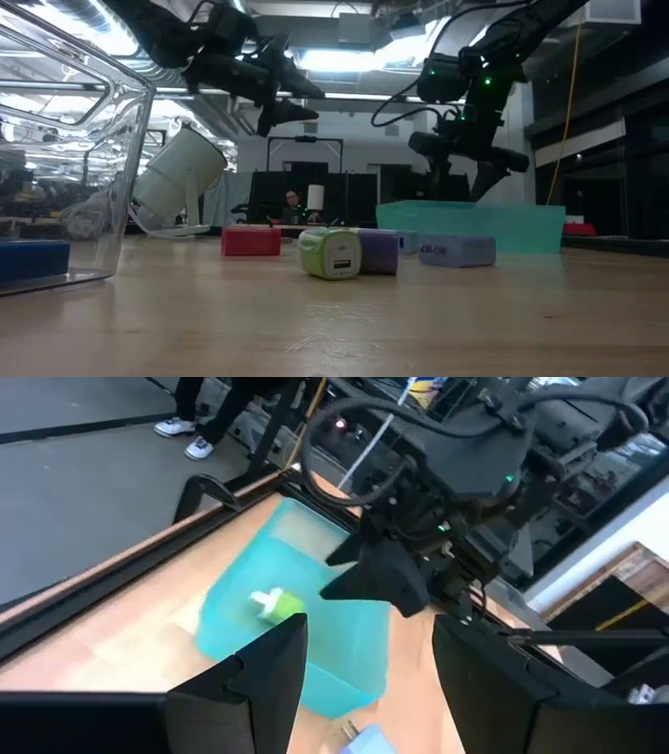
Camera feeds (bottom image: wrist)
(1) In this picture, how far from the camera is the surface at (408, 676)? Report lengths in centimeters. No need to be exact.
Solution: Approximately 46 centimetres.
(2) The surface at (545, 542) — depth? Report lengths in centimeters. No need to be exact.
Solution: I'd say 339 centimetres.
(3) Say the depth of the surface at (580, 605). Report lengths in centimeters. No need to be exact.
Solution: 307 centimetres from the camera.
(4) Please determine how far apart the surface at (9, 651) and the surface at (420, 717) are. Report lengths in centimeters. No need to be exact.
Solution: Best guess: 40 centimetres.
